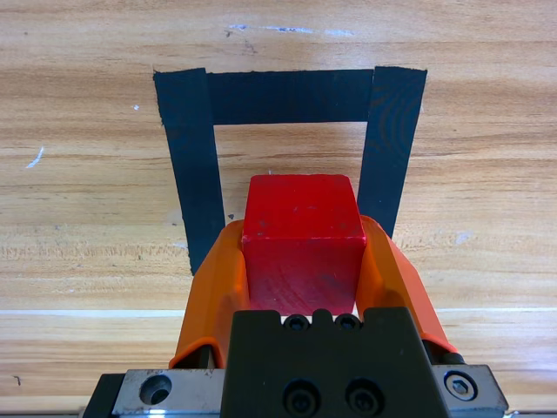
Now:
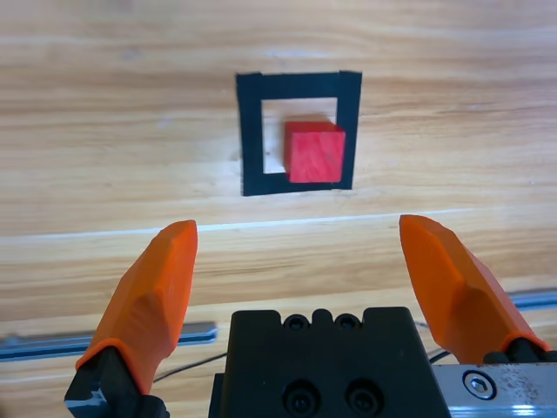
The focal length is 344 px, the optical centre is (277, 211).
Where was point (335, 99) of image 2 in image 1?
[363, 126]
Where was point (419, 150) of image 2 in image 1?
[521, 218]
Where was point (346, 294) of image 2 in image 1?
hidden
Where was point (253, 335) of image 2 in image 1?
on the gripper
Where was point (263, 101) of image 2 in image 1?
[215, 127]
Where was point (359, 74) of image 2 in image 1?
[421, 74]
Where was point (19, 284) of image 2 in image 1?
out of view
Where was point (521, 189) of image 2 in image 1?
out of view
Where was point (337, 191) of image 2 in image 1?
hidden
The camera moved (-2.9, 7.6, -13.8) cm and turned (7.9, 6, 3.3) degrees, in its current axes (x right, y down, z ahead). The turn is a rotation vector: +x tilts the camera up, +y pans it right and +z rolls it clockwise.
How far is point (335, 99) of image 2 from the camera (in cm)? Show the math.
Same point in image 1: (363, 126)
Lens distortion: small
Corrected for the turn = (363, 126) rotated by (-7.9, -6, -3.3) degrees = (320, 173)
Shift in y = 173 - 99 = 74 px
Pixels from centre = 173 - 211 = -38 px
Depth = (focal length · move down - pixels from centre · move ahead) / shift = (344 · 7.6 - (-38) · (-13.8)) / 74 = (2614.4 - 524.4) / 74 = 2090 / 74 = 28.2 cm
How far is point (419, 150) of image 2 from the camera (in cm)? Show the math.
Same point in image 1: (521, 218)
Lens distortion: small
Corrected for the turn = (521, 218) rotated by (-7.9, -6, -3.3) degrees = (474, 252)
Shift in y = 252 - 150 = 102 px
Pixels from centre = 252 - 211 = 41 px
Depth = (focal length · move down - pixels from centre · move ahead) / shift = (344 · 7.6 - 41 · (-13.8)) / 102 = (2614.4 - (-565.8)) / 102 = 3180.2 / 102 = 31.2 cm
